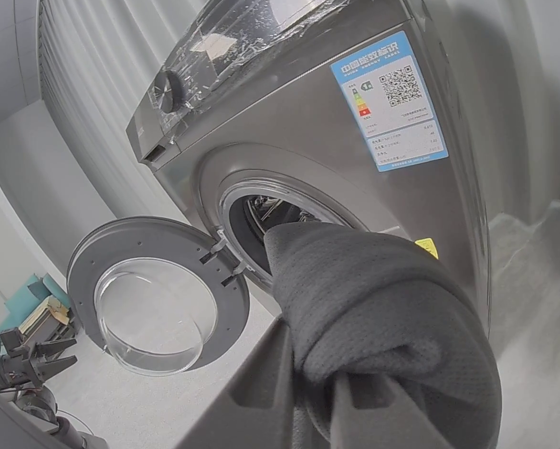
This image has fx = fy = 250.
Let me know the depth of point column 525, row 161. Roughly is fine. 48 centimeters or so.
Tell me which of point column 301, row 133 and point column 210, row 185 sits nearer to the lens. Point column 301, row 133 is nearer the lens.
Which lies at a shorter distance from the camera: point column 199, row 70 or point column 147, row 359? Point column 199, row 70 is nearer the lens.
At what distance from the camera does point column 434, row 97 appear? Roughly is fine. About 15 centimeters from the camera.
Work out how far point column 477, row 297 is from the camera's viewpoint. Roughly is fine. Roughly 26 centimeters.
Give me the direct distance from point column 199, row 70 to point column 434, row 97. Roughly is fine. It comes to 25 centimeters.
